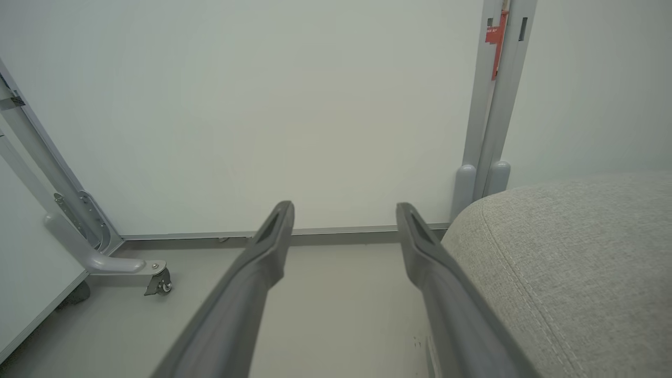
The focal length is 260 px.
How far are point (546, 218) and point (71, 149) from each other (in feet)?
3.00

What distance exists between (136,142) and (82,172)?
21.1 centimetres

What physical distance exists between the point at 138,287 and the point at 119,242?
6.62 inches

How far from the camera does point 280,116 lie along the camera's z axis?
20.31 inches

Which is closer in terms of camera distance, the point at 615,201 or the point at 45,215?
the point at 615,201

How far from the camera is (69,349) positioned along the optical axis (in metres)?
0.54

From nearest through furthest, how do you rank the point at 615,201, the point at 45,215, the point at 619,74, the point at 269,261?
the point at 269,261 < the point at 615,201 < the point at 619,74 < the point at 45,215

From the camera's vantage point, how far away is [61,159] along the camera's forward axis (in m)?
0.61

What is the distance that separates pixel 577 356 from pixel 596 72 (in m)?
0.52

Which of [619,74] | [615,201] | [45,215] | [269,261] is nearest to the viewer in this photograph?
[269,261]

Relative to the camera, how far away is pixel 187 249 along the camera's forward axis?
0.78 metres

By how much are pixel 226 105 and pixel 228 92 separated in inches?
1.12

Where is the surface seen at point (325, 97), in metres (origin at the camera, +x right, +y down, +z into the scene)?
(-0.018, -0.173, 0.490)

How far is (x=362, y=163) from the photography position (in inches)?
21.88

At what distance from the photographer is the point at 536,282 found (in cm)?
19.3

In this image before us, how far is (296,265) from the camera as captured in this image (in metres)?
0.67

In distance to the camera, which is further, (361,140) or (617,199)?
(361,140)

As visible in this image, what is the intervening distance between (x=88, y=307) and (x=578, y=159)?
1194 millimetres

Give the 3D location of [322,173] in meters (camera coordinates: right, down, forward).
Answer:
(-0.028, -0.033, 0.576)

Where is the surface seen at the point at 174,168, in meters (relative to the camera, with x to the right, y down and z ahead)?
(-0.377, -0.047, 0.601)

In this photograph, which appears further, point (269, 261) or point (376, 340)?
point (376, 340)

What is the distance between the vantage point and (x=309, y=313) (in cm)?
54.8

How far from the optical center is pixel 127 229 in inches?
28.49
